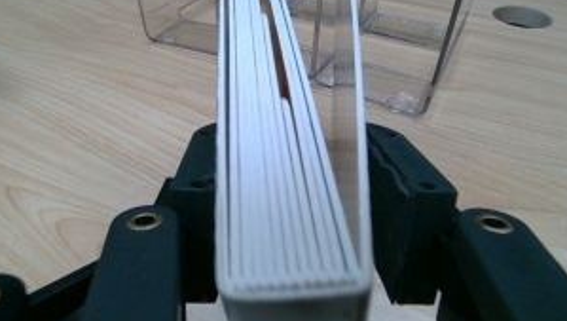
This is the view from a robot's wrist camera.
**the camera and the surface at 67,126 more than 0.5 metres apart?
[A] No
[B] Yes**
A

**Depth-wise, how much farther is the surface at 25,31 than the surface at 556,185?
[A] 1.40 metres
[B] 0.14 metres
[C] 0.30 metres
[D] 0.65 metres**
B

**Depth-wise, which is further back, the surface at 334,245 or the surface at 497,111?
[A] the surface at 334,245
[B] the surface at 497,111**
B

